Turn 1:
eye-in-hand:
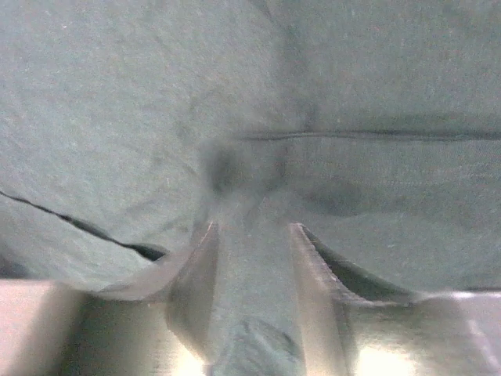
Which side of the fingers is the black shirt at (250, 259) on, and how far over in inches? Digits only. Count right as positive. -0.1
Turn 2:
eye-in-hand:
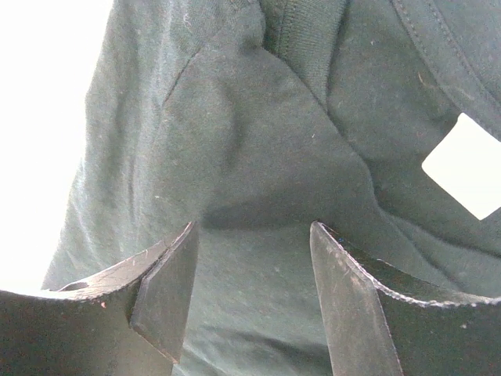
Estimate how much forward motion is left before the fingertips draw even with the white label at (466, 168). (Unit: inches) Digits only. 0.2
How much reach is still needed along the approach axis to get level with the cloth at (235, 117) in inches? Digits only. 1.3
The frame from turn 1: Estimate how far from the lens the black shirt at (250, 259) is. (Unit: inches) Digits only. 8.3
